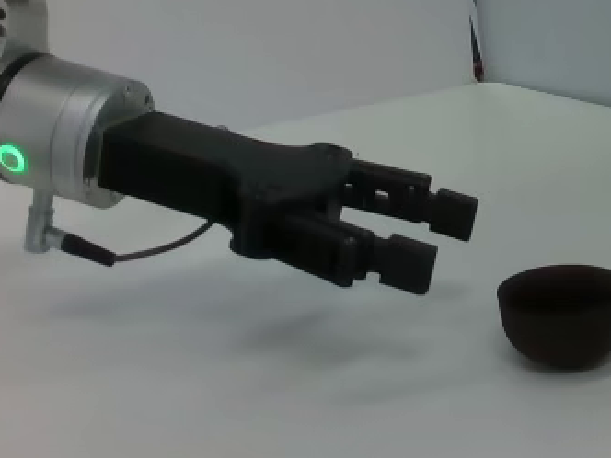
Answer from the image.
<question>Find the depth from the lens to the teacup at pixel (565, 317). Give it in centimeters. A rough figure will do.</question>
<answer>42 centimetres.</answer>
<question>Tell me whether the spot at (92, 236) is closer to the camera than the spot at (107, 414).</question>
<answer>No</answer>
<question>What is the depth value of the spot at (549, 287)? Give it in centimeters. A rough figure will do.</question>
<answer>45 centimetres.</answer>
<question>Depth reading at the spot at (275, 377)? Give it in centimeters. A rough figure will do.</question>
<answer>Looks like 46 centimetres.</answer>
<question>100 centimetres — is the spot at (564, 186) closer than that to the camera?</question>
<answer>Yes</answer>
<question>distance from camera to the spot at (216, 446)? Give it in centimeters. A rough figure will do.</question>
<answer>Approximately 41 centimetres.</answer>
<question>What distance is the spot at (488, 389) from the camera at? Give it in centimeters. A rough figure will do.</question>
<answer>Looks like 43 centimetres.</answer>
